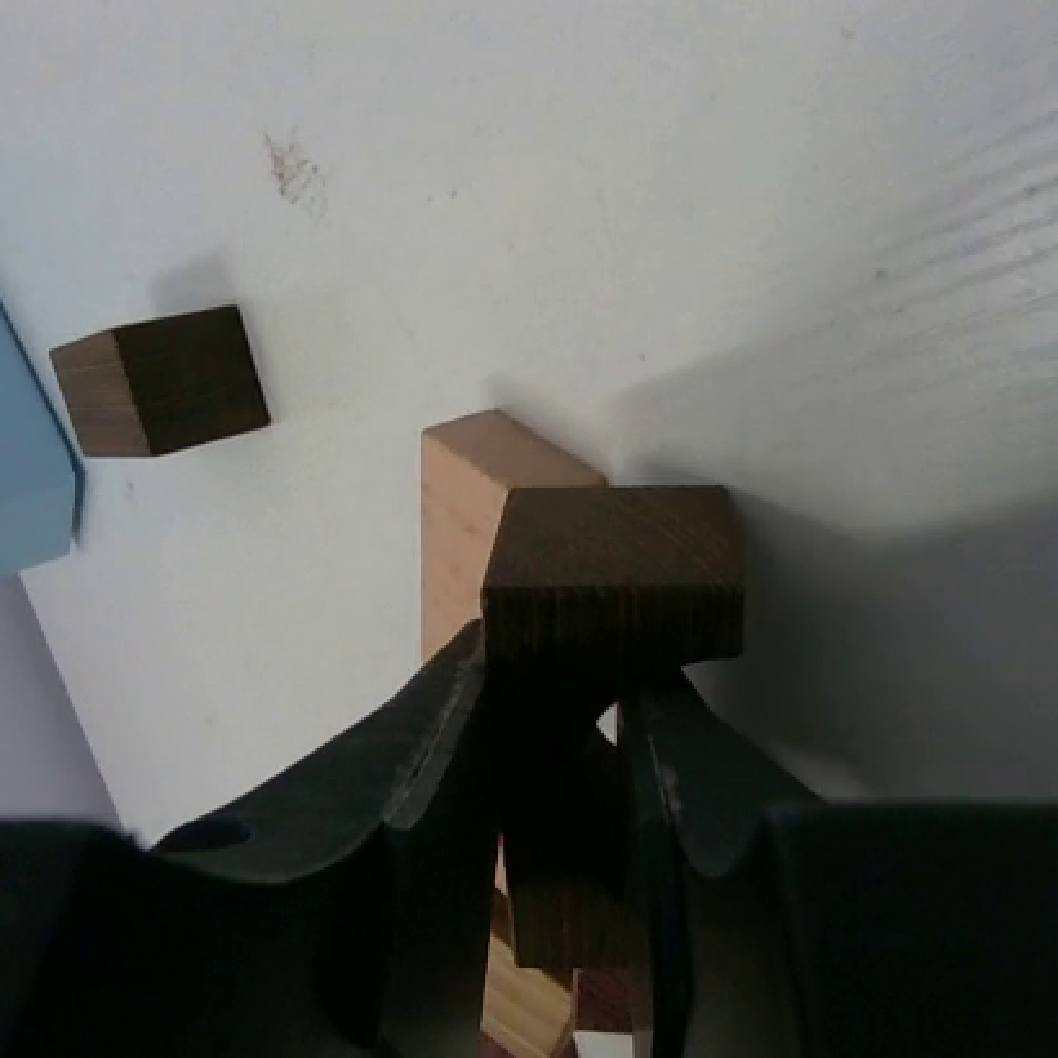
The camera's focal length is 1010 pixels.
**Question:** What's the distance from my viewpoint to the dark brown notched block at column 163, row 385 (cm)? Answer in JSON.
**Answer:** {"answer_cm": 22.7}

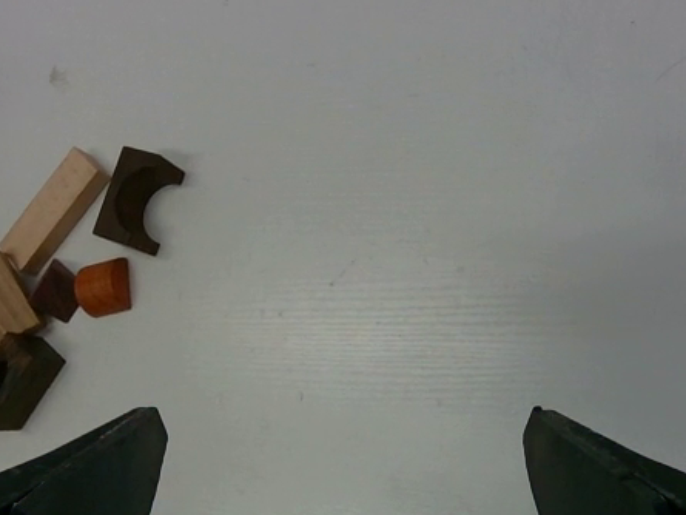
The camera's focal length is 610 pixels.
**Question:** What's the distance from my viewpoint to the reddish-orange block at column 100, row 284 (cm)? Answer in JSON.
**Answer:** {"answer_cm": 38.6}

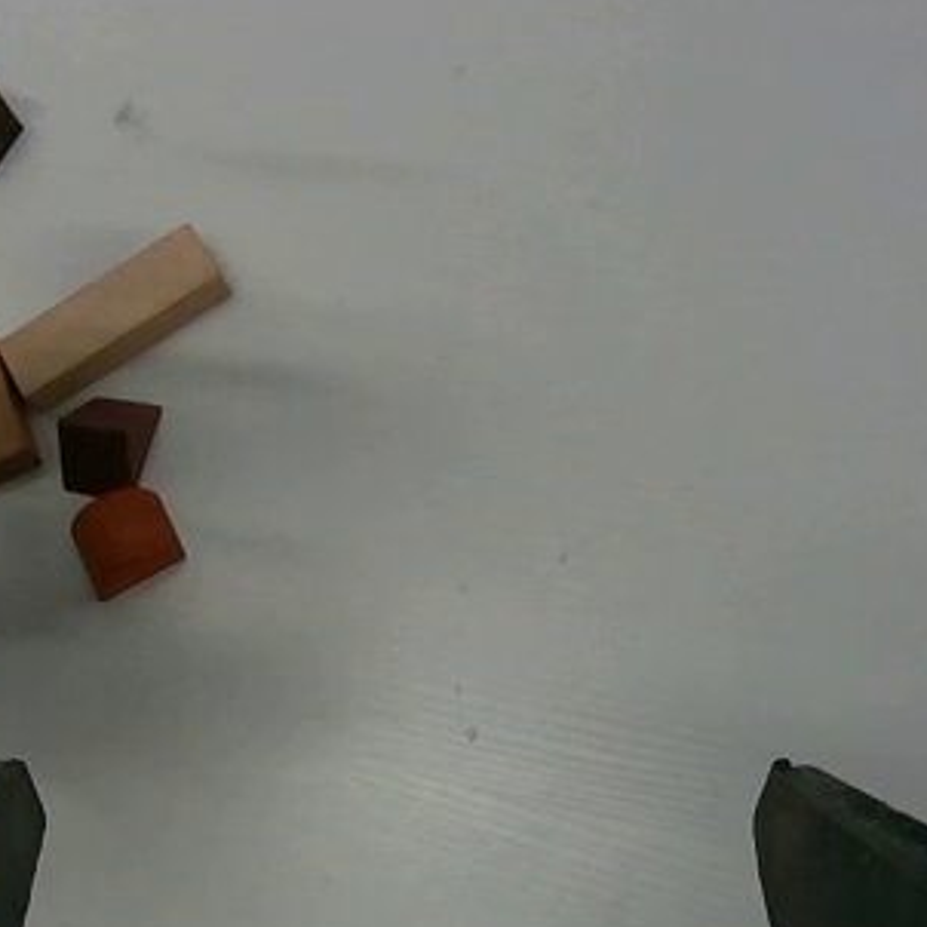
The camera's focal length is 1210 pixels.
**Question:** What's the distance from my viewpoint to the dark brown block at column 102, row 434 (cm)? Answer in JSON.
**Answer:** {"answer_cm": 43.8}

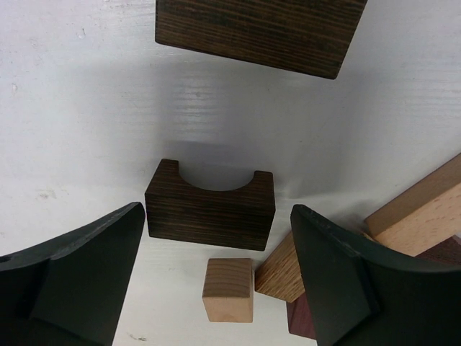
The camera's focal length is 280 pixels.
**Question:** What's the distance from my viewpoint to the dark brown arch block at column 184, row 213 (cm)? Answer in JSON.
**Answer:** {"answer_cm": 13.1}

